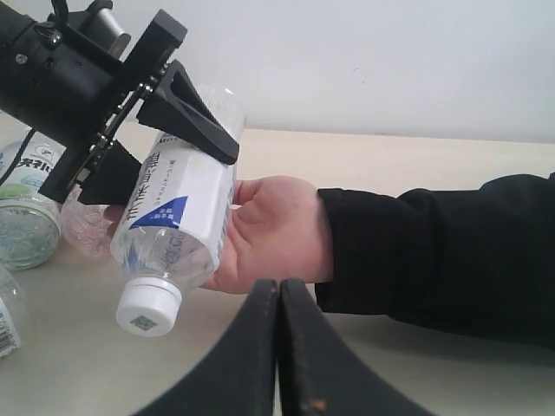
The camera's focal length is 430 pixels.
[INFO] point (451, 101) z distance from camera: 65.3cm.
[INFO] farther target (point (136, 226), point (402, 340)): Point (402, 340).
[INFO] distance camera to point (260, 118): 68.6cm.
